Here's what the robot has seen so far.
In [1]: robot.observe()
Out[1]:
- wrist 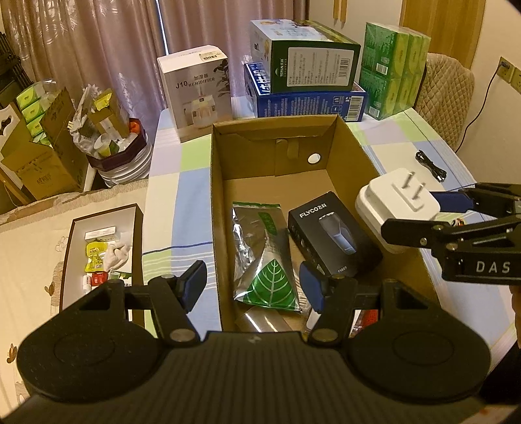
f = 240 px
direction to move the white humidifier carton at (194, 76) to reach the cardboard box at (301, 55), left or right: right
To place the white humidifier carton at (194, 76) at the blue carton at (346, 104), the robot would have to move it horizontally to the right in the image.
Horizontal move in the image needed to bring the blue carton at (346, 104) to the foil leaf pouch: left.
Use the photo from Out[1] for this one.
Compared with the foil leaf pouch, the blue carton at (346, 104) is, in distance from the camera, farther.
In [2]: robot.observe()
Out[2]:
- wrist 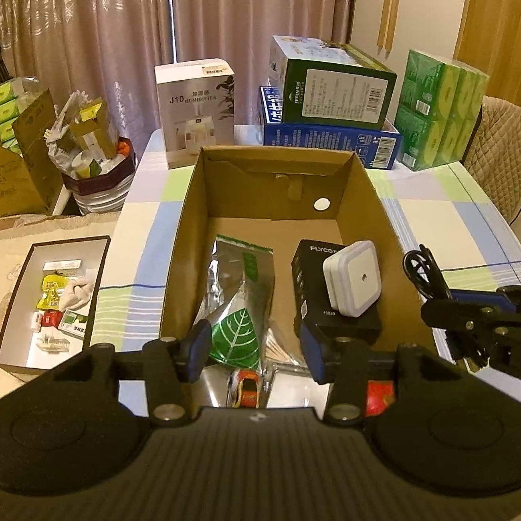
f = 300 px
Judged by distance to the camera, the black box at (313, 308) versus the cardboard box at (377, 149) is closer.
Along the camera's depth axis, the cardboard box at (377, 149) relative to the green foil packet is farther.
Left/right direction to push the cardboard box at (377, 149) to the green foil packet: left.
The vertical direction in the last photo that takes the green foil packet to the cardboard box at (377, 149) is up.
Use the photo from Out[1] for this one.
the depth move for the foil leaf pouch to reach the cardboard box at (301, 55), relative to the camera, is farther
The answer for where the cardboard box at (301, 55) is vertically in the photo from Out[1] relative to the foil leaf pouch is up.
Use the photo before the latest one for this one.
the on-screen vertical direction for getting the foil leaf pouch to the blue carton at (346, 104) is up
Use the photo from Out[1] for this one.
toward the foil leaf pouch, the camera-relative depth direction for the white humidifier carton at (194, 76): closer
